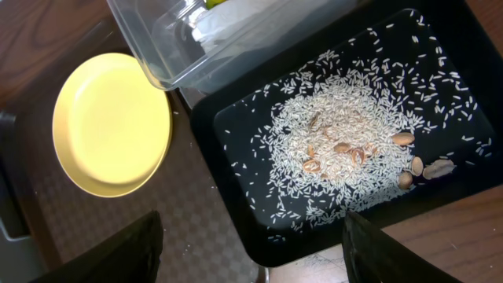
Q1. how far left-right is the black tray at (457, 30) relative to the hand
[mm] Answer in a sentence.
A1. The horizontal offset in the image from the tool tip to the black tray at (457, 30) is 188 mm right.

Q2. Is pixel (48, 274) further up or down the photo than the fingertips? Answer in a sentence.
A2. In the photo, pixel (48, 274) appears further down.

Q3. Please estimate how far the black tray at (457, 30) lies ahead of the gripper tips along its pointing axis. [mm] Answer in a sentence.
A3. The gripper's remaining advance to be level with the black tray at (457, 30) is 180 mm.

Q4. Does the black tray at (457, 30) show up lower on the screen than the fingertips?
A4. No.

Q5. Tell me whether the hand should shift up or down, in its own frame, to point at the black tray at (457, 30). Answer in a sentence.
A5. In the gripper's frame, the vertical direction toward the black tray at (457, 30) is up.

